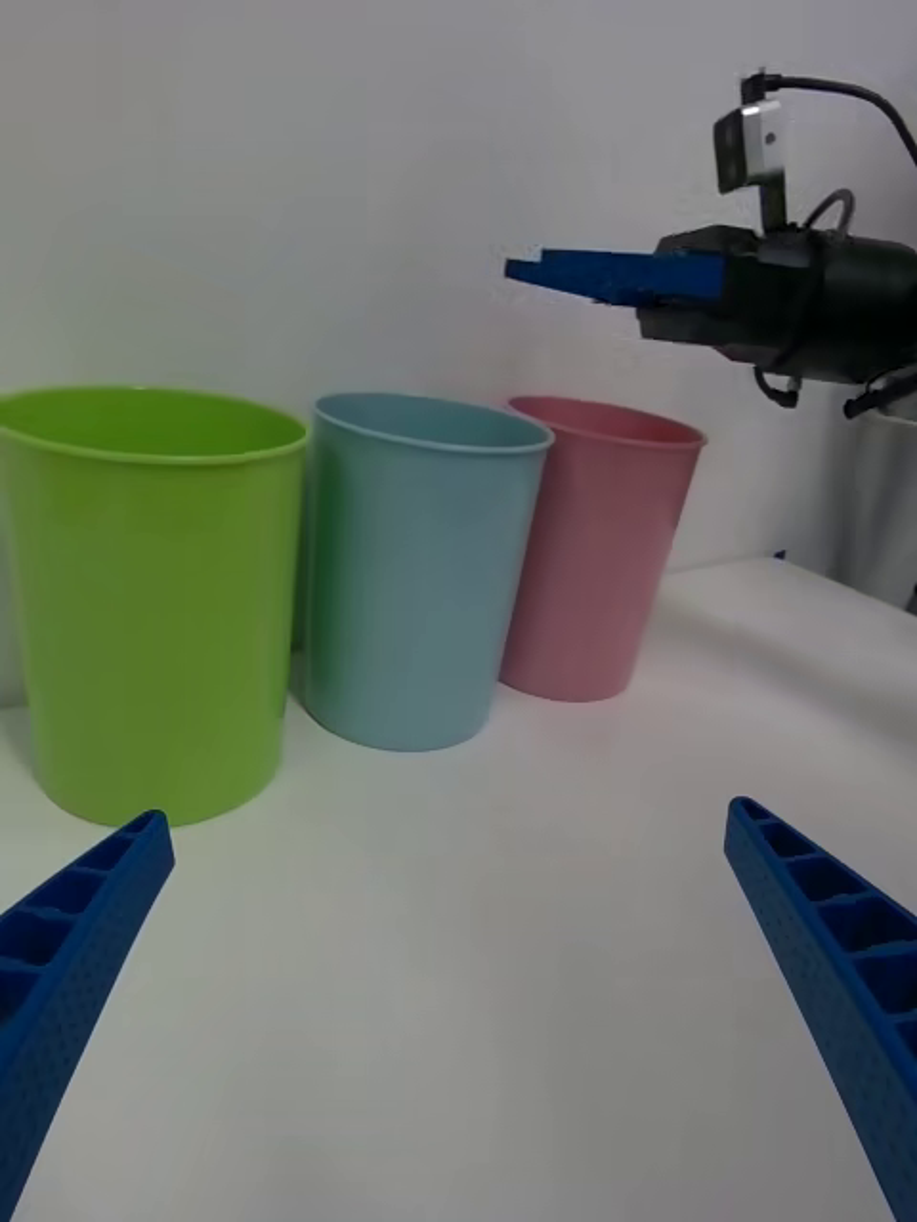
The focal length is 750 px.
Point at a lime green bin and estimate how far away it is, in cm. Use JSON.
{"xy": [153, 575], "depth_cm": 35.3}
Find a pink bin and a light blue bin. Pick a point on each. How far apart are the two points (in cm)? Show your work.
Pink bin: at (610, 503), depth: about 53.3 cm
Light blue bin: at (415, 545), depth: about 44.6 cm
Difference across the image: about 13.9 cm
Depth difference = 53.3 - 44.6 = 8.7 cm
Distance = sqrt(difference across the image^2 + depth difference^2) = sqrt(13.9^2 + 8.7^2) = 16.4 cm
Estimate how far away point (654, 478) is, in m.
0.531
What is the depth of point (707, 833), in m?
0.477
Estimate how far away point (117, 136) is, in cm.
42.6
